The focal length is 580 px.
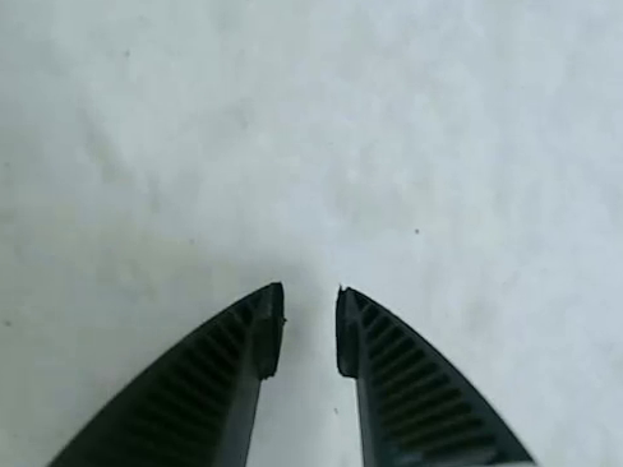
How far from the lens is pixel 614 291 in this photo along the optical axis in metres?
0.158

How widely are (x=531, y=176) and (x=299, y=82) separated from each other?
0.068m

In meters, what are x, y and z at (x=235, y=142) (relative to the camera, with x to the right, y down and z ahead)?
(-0.020, -0.024, 0.150)

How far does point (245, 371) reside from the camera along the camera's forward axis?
0.365ft

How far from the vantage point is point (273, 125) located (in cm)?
15.1

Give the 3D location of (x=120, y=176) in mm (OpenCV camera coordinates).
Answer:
(-48, -14, 147)

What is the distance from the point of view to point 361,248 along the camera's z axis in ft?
0.499

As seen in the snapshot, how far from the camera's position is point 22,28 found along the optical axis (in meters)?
0.146

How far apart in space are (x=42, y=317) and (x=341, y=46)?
103mm

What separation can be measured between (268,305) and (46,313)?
0.193ft

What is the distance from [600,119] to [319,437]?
11.5cm

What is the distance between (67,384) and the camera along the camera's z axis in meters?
0.144

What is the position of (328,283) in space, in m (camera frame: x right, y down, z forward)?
(0.004, 0.013, 0.151)

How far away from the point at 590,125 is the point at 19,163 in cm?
15.0

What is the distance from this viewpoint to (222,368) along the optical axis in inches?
4.26

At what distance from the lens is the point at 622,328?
0.158 metres

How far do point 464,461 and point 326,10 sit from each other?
0.384 ft

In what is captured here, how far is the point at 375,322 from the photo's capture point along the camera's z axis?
0.394 ft
